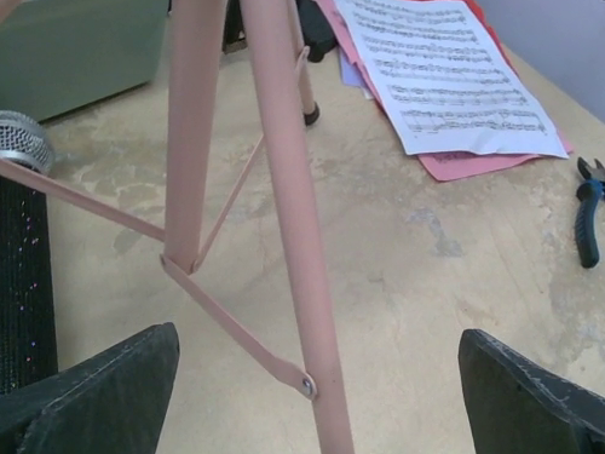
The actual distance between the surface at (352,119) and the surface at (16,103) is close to 27.9 cm.
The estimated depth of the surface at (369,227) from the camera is 42.2 cm.
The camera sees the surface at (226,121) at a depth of 46.4 cm.
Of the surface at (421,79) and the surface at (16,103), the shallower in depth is the surface at (16,103).
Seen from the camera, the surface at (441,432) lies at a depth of 32.1 cm.
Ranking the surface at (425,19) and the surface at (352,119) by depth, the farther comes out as the surface at (425,19).
